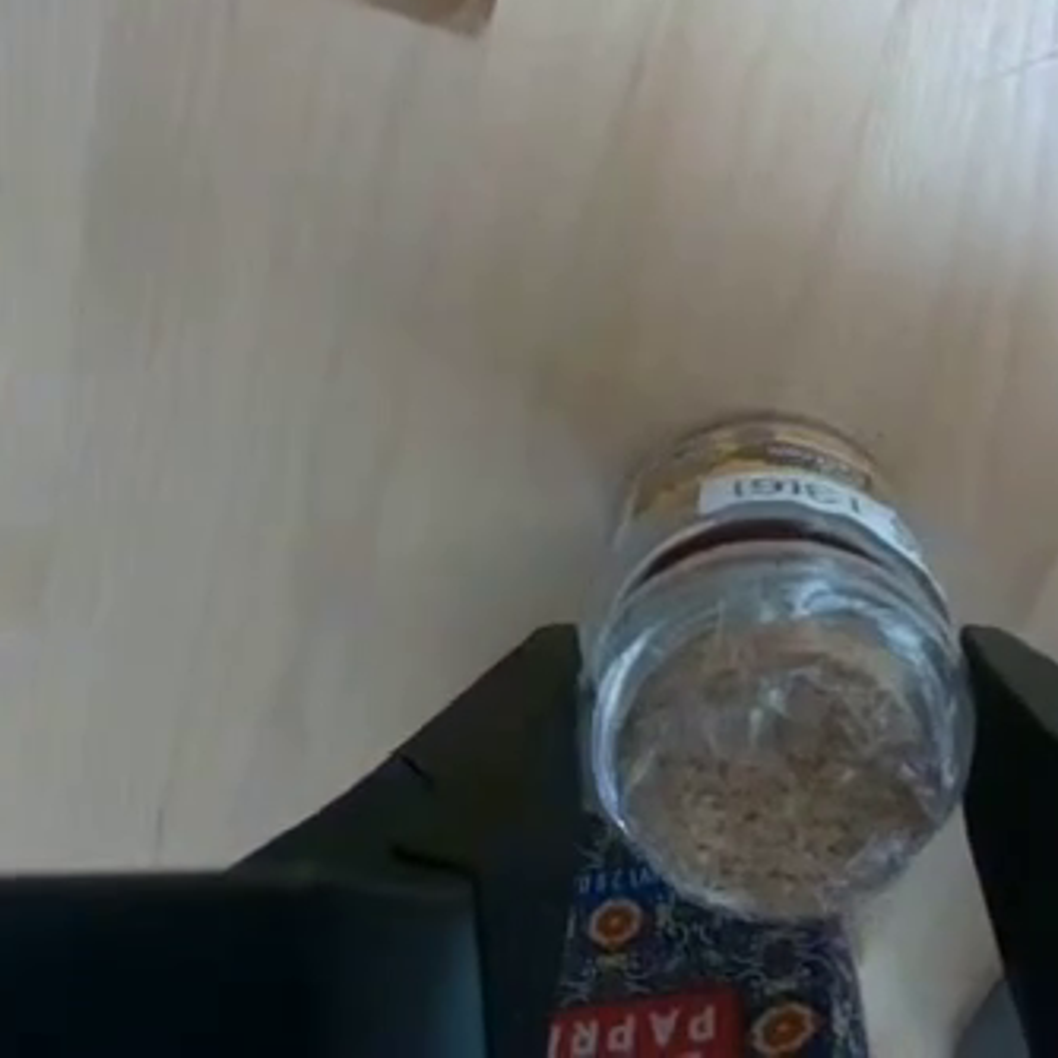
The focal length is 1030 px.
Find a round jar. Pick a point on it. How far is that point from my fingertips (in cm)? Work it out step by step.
Where the fingertips would meet: at (780, 670), depth ~ 10.9 cm
Round jar: at (777, 745), depth ~ 9.2 cm
Forward = object depth - fingertip depth = 9.2 - 10.9 = -1.7 cm
Right of the fingertips ~ -0.2 cm
Down from the fingertips ~ 0.4 cm
Distance = sqrt(forward**2 + right**2 + down**2) = sqrt((-1.7)**2 + (-0.2)**2 + 0.4**2) = 1.8 cm
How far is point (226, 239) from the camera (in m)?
0.14
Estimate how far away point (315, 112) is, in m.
0.13
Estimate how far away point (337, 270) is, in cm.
13.5
